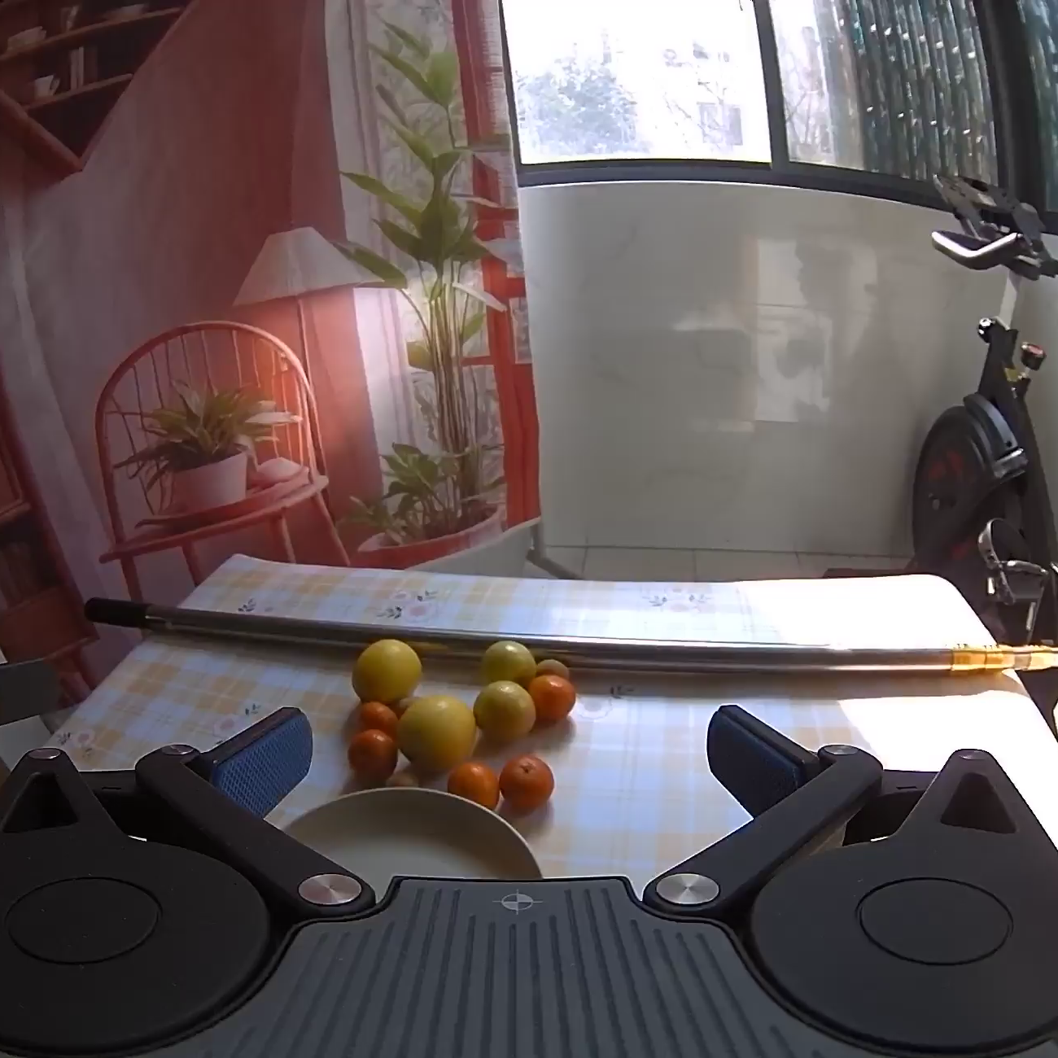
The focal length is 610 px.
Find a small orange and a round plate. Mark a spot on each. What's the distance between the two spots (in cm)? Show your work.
Small orange: pixel (472, 780), depth ≈ 39.6 cm
Round plate: pixel (413, 832), depth ≈ 38.5 cm
Difference in the image plane ≈ 5.4 cm
Depth difference = 39.6 - 38.5 = 1.1 cm
Straight-line distance = √(difference in the image plane² + depth difference²) = √(5.4² + 1.1²) = 5.5 cm
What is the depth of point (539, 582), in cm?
67.2
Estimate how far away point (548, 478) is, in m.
1.606
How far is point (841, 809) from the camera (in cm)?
7.0
